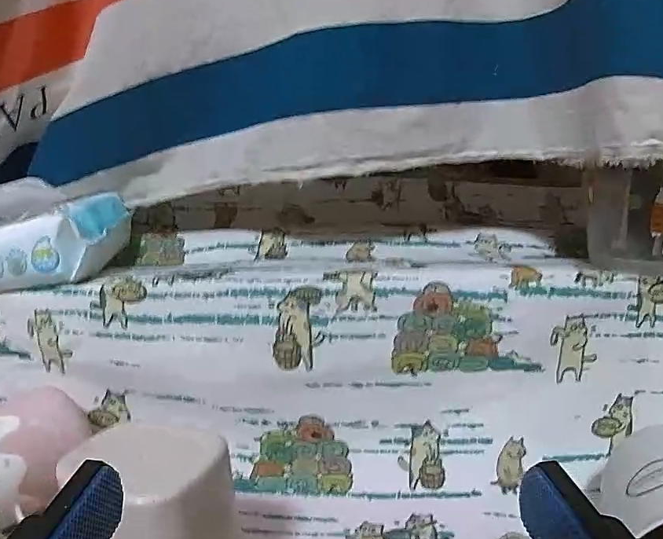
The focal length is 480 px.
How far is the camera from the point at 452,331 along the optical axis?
31.6cm

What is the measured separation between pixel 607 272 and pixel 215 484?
29.9cm

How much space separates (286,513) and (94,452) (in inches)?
6.39

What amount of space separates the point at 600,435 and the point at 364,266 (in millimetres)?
228

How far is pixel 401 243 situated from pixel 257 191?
0.510 feet

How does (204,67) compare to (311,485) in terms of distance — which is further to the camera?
(204,67)

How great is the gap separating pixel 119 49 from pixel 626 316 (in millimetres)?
451

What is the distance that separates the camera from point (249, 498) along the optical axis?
30.9cm

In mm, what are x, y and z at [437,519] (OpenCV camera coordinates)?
(70, 160, 276)

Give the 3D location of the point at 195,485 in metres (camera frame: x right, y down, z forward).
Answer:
(-0.050, 0.079, 0.160)

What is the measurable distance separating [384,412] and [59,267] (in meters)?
0.26

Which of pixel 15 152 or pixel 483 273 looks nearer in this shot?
pixel 483 273

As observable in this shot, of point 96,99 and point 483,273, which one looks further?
point 96,99

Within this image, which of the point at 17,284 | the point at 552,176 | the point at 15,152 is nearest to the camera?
the point at 17,284

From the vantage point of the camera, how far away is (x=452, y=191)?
1.524ft

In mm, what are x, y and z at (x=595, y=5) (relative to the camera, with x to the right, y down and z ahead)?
(168, -176, 244)

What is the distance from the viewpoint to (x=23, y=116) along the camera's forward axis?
372mm

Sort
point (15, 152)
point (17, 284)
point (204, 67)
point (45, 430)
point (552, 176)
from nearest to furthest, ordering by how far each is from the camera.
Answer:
1. point (45, 430)
2. point (17, 284)
3. point (204, 67)
4. point (15, 152)
5. point (552, 176)

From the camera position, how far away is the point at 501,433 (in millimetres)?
325

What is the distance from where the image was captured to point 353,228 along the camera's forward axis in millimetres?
435

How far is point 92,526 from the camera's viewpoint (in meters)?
0.08

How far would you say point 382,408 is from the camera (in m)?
0.33

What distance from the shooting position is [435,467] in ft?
1.06
